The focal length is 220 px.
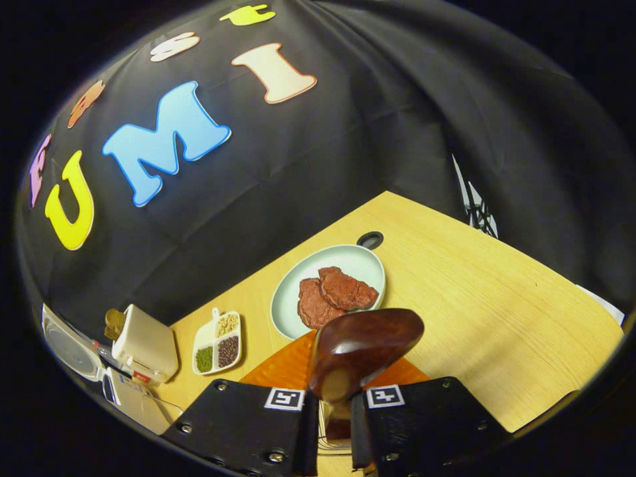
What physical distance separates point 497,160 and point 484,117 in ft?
0.44

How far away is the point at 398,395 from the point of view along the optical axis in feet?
0.19

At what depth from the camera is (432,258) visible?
0.925ft

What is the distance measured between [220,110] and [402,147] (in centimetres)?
51.8

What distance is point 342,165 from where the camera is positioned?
0.55 metres

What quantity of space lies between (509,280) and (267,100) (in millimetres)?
655

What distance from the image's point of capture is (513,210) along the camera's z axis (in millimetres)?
394

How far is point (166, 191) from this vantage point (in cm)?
45.3

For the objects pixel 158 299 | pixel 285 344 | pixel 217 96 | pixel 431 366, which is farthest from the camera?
pixel 158 299

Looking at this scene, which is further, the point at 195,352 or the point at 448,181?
the point at 448,181

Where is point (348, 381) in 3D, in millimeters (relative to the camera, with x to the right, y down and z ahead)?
(10, 60, 61)

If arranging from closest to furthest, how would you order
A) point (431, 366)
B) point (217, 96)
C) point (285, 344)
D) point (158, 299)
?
point (431, 366) → point (285, 344) → point (217, 96) → point (158, 299)

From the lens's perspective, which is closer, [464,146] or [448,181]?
[464,146]

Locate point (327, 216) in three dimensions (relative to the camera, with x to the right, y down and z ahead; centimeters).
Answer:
(2.7, -7.0, 59.4)

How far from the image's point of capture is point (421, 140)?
50.4 cm

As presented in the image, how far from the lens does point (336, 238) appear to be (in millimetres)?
449

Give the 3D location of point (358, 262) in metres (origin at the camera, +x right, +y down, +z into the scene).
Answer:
(0.064, 0.044, 0.334)

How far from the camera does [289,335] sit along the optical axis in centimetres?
27.5

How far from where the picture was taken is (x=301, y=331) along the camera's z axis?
28.1cm

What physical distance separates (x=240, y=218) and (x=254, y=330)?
1.077ft

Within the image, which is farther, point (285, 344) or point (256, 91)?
point (256, 91)

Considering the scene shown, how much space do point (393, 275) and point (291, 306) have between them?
17.2 centimetres

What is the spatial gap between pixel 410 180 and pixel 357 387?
62.8cm
